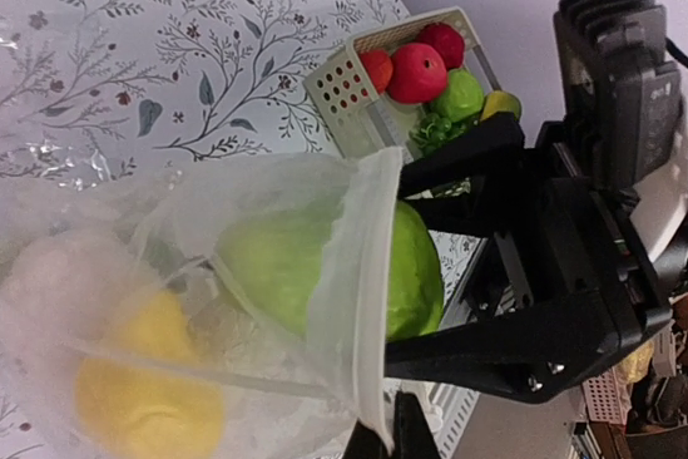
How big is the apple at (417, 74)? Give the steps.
Physical size ~ 7.3 cm
Opposite edges: (417, 43), (417, 103)
Size in pixels = 103 - 43 = 60 px
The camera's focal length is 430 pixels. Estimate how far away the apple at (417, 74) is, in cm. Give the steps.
Distance from the camera = focal length * physical size / size in pixels = 430 * 7.3 / 60 = 52.3 cm
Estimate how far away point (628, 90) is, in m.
0.085
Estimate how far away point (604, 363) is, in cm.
12.5
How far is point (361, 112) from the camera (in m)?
0.399
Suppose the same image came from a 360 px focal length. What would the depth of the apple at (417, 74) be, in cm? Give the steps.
Distance from the camera = focal length * physical size / size in pixels = 360 * 7.3 / 60 = 43.8 cm
